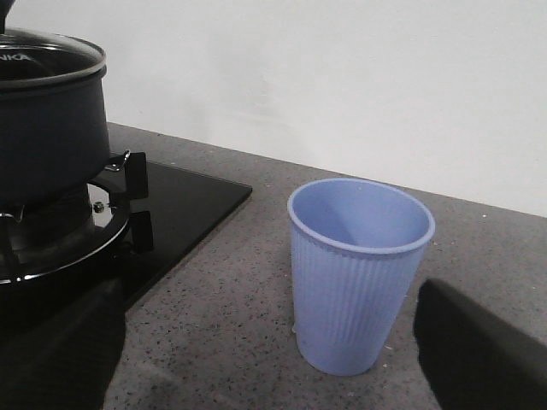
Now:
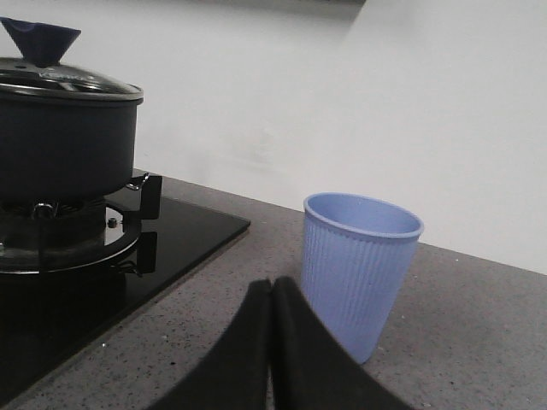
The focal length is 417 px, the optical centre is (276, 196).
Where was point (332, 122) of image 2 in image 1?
[339, 64]
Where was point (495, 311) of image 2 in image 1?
[524, 283]
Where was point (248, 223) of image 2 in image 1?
[249, 190]
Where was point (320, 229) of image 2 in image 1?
[305, 241]
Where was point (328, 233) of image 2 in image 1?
[314, 247]
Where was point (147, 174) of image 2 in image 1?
[128, 151]
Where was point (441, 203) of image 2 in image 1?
[467, 151]
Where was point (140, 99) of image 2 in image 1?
[101, 69]
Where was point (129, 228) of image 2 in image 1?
[116, 213]
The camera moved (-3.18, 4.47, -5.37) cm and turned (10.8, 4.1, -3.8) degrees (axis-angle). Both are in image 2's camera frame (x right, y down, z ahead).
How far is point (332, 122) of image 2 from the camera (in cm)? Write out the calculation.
In image 1: (339, 64)
Lens distortion: small
Corrected for the turn = (339, 64) rotated by (-10.8, -4.1, 3.8) degrees = (312, 150)
Shift in y = 150 − 122 = 28 px
Pixels from centre = 150 − 196 = -46 px
Depth = (focal length × move down − pixels from centre × move ahead) / shift = (417 × 4.47 − (-46) × (-5.37)) / 28 = (1863.99 − 247.02) / 28 = 1616.97 / 28 = 57.7 cm
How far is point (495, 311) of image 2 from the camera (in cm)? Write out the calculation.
In image 1: (524, 283)
Lens distortion: small
Corrected for the turn = (524, 283) rotated by (-10.8, -4.1, 3.8) degrees = (490, 380)
Shift in y = 380 − 311 = 69 px
Pixels from centre = 380 − 196 = 184 px
Depth = (focal length × move down − pixels from centre × move ahead) / shift = (417 × 4.47 − 184 × (-5.37)) / 69 = (1863.99 − (-988.08)) / 69 = 2852.07 / 69 = 41.3 cm
